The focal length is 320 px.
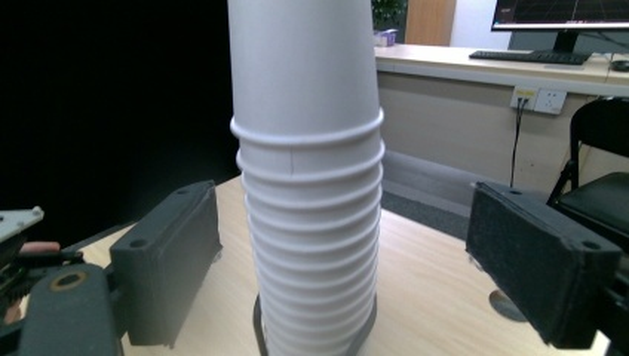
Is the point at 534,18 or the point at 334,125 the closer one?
the point at 334,125

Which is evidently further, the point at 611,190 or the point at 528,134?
the point at 528,134

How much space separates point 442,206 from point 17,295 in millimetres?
1838

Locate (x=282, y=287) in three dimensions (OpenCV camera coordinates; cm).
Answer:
(-1.9, 6.6, 19.5)

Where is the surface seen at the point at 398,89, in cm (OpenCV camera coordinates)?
(44.7, -46.5, 170.6)

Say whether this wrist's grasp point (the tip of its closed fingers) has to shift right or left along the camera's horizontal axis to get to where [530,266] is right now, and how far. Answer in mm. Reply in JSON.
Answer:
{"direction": "right", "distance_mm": 41}

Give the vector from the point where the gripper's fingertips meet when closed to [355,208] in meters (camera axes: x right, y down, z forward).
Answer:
(0.013, 0.010, 0.062)

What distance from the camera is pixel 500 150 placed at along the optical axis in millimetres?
1462

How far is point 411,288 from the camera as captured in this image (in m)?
0.425

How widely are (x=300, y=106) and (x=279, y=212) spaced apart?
58mm

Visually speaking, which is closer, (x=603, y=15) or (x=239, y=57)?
(x=239, y=57)

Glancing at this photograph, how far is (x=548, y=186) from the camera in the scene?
1.381 meters

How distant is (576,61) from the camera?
135.0 centimetres

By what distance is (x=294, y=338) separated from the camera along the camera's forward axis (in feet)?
0.701

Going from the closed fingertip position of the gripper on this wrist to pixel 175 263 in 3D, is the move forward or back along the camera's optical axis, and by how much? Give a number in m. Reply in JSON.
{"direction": "back", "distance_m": 0.040}

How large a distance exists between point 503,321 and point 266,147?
0.377 meters

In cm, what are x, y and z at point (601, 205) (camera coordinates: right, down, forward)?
(88.7, 8.6, 98.7)

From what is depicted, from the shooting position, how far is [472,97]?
146.0cm

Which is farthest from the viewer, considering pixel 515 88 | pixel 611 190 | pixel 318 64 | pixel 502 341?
pixel 515 88

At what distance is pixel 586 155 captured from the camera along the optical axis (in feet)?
4.118

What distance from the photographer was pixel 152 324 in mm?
69

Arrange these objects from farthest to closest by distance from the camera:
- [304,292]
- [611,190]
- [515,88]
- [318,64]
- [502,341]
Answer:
[515,88] → [611,190] → [502,341] → [304,292] → [318,64]

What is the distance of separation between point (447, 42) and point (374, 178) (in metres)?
5.039

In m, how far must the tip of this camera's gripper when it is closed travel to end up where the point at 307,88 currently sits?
0.059

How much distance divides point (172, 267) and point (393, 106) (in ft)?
5.909

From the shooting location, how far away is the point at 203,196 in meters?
0.089

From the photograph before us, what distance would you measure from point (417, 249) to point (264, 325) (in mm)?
317
